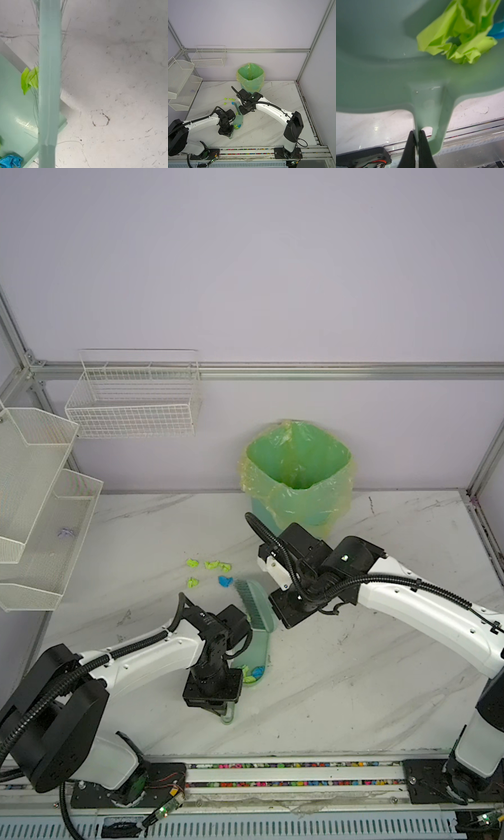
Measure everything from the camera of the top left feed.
Can you estimate how far the pale green brush seen at (48, 98) is from the surface at (27, 112), in millimeters? Number only. -> 181
Which object has the greater depth, the pale green brush seen at (48, 98) or the surface at (34, 34)? -> surface at (34, 34)
Along the viewing direction, how far away is the surface at (15, 85), in millimeters? Number only. -> 261
Give an estimate of the distance between the surface at (78, 135) and the surface at (151, 133). [millimeters] Number only. -> 87
